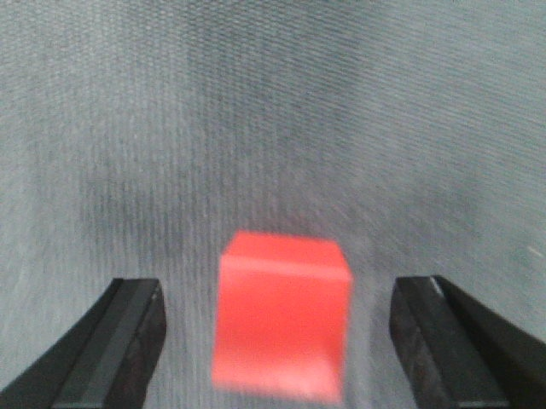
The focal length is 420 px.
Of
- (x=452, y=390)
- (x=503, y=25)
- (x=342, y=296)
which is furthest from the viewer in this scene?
(x=503, y=25)

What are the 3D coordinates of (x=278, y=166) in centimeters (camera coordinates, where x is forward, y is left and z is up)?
(13.6, -0.2, 0.8)

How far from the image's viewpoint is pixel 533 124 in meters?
0.13

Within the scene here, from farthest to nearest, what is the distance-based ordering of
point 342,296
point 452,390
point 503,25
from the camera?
point 503,25, point 342,296, point 452,390

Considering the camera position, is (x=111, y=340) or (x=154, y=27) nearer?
(x=111, y=340)

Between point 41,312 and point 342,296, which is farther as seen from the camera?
point 41,312

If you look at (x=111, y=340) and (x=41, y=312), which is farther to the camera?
(x=41, y=312)

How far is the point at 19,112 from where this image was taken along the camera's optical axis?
5.41 inches

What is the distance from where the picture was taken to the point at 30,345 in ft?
0.48

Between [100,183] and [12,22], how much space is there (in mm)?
58

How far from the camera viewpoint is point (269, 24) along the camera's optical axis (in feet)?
0.43

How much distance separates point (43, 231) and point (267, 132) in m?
0.08

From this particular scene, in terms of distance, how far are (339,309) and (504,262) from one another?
0.07 metres

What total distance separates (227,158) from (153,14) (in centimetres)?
5.0

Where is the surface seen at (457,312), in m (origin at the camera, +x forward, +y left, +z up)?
(0.094, -0.041, -0.027)

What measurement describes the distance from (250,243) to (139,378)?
47mm

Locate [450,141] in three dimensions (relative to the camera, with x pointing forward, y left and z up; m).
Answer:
(0.133, -0.056, 0.016)

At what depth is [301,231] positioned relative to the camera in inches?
5.42

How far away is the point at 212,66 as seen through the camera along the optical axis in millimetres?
134

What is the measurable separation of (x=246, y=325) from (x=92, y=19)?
0.10 m

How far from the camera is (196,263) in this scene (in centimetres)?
14.0

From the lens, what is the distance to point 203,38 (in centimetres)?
13.3

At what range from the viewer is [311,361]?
0.353 ft
